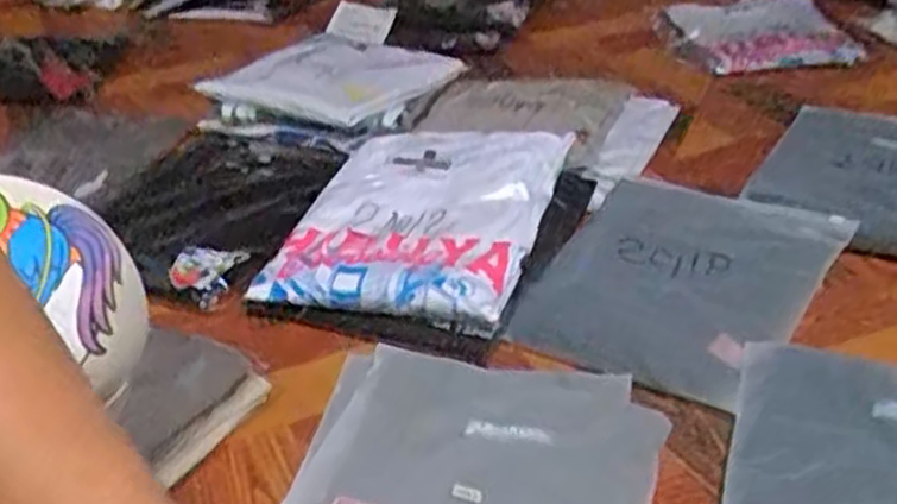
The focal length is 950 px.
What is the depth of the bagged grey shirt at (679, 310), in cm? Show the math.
Edges: (506, 334), (854, 223)
Actual size ≈ 32.7 cm
Apparent size = √((854 − 506)² + (334 − 223)²) = 365 px
Depth = focal length × actual size ÷ apparent size = 950 × 32.7 ÷ 365 = 85.1 cm
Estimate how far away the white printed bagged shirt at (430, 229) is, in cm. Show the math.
Edges: (245, 298), (573, 136)
Actual size ≈ 35.4 cm
Apparent size = √((573 − 245)² + (298 − 136)²) = 366 px
Depth = focal length × actual size ÷ apparent size = 950 × 35.4 ÷ 366 = 91.9 cm
